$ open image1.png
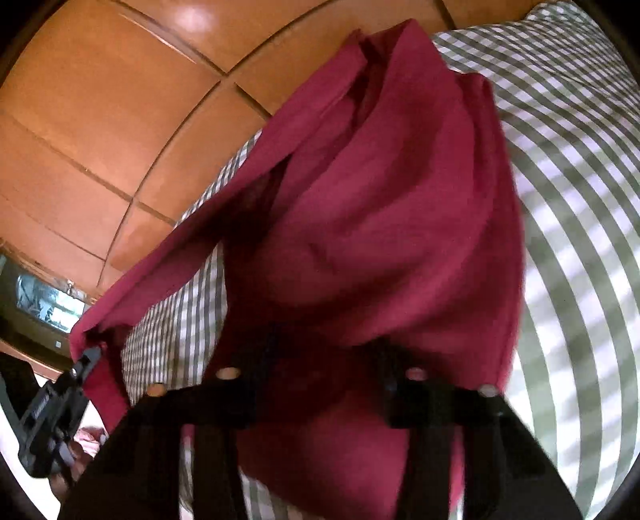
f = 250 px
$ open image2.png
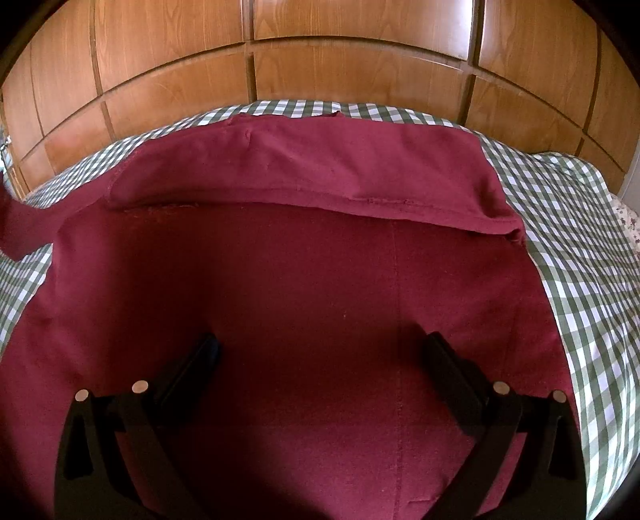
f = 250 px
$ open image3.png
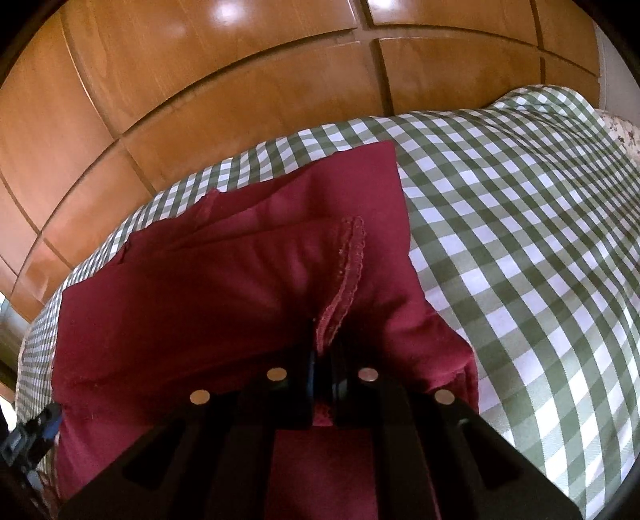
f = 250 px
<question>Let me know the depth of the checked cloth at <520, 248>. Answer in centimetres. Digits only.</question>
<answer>12.6</answer>
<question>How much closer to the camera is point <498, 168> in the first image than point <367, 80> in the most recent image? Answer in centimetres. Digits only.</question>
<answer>15.1</answer>
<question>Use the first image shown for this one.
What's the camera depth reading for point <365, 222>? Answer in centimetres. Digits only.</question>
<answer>14.2</answer>
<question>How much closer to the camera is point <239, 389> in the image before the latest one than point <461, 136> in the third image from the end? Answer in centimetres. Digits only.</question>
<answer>3.7</answer>
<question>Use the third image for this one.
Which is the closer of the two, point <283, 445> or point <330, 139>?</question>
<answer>point <283, 445></answer>
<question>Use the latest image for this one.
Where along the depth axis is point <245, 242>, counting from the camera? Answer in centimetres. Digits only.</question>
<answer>15.4</answer>
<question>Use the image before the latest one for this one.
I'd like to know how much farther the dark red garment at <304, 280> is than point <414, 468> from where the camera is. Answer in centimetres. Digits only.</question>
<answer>5.4</answer>
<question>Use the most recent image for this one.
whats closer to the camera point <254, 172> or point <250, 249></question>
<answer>point <250, 249></answer>
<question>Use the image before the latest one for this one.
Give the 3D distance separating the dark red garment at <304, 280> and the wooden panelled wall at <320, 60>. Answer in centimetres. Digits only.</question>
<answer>40.2</answer>
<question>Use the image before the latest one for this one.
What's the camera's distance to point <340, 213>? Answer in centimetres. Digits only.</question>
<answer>15.2</answer>
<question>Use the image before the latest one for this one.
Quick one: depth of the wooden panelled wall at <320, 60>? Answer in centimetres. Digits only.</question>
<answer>30.8</answer>
